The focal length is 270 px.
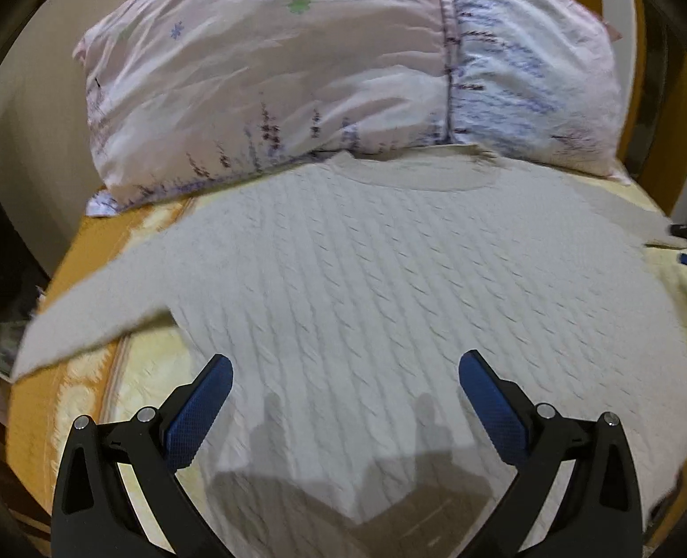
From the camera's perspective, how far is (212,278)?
0.683ft

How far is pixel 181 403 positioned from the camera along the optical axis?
0.072m

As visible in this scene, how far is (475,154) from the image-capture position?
0.312 meters

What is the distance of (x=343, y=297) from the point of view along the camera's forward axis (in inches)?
7.37

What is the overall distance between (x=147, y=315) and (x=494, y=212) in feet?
1.082

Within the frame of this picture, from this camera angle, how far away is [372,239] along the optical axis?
0.736ft

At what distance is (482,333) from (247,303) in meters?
0.164

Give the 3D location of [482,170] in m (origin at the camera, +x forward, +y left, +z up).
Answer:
(0.299, -0.178, 0.140)

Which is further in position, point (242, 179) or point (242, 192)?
point (242, 179)

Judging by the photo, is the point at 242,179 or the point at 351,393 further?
the point at 242,179

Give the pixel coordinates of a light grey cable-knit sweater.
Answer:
[370,277]

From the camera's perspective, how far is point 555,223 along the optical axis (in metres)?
0.230

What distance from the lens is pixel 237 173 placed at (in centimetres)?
31.8

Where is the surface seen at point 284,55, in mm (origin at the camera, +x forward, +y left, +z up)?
(214, 63, 237)

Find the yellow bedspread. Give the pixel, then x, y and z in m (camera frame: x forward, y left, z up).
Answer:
[139, 379], at (0.153, 0.153, -0.076)

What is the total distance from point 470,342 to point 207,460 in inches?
6.84

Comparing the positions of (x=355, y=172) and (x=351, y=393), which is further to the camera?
(x=355, y=172)

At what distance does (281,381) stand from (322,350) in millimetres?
31

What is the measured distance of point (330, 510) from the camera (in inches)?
3.93
